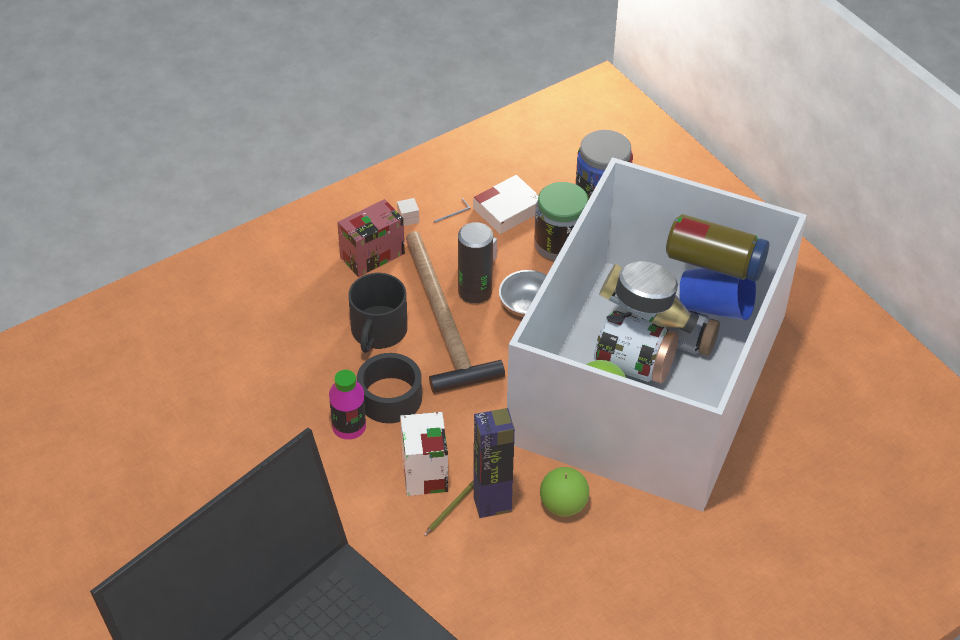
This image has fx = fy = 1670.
What is the Euclidean distance between the spot at [311, 182] and the box near [371, 237]? Report lengths in centimeters. Answer: 140
Find the distance between the jar near [557, 216] and the can near [646, 287]. Report lengths in centimeters. Answer: 27
The spot at [681, 123] farther than the can near [646, 287] by? Report lengths in centimeters. Answer: 55
Based on this photo, what's the distance between the spot at [703, 180] and the spot at [672, 591]? Report lengths in centimeters. Answer: 80
Depth estimate for the jar near [557, 216], please. Report lengths in centimeters. Answer: 257
